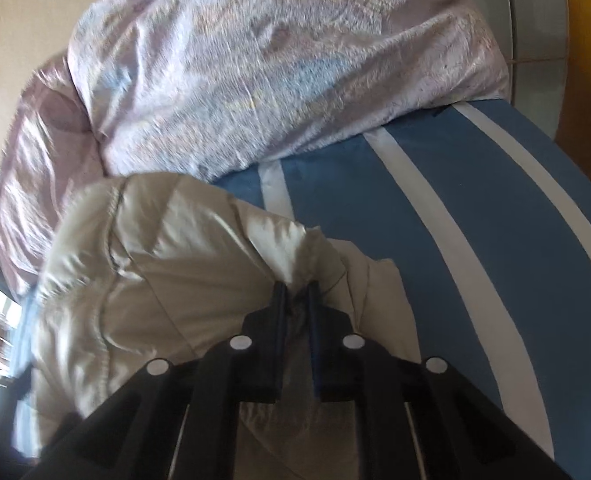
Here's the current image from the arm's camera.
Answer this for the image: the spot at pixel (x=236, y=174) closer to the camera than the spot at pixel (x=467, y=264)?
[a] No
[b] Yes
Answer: a
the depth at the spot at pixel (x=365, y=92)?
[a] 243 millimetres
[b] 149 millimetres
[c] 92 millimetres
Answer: a
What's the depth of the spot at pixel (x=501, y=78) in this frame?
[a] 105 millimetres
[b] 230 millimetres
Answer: b
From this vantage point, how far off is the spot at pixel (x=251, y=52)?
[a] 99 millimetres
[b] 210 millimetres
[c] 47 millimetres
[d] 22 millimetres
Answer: b
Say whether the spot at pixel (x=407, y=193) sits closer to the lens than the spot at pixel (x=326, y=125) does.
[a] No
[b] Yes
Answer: b
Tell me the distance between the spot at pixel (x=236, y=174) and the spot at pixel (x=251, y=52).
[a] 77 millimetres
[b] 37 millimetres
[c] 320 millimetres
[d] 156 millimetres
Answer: d
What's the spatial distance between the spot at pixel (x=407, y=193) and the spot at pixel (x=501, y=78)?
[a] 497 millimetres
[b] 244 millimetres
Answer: b
